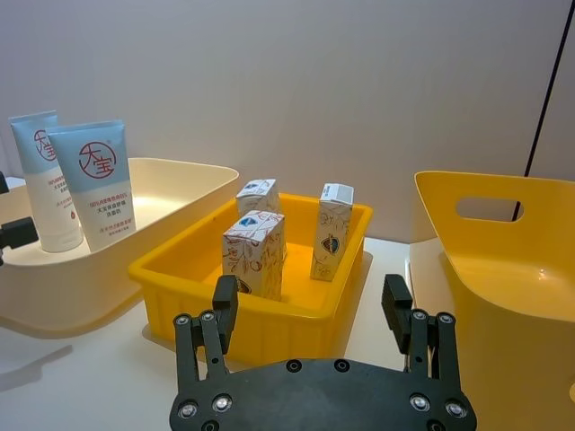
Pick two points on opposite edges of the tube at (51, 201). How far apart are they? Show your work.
Real span ≈ 17.4 cm
Opposite edges: (32, 115), (62, 251)
Span in pixels = sqrt((62 - 32)^2 + (251 - 115)^2) = 139 px
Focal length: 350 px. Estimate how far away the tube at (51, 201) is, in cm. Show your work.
Distance = focal length * real span / span in pixels = 350 * 17.4 / 139 = 43.8 cm
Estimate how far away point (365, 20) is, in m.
0.433
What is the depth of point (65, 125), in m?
0.681
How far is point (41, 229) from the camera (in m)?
0.451
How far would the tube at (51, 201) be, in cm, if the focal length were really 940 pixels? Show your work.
Distance = focal length * real span / span in pixels = 940 * 17.4 / 139 = 117.7 cm
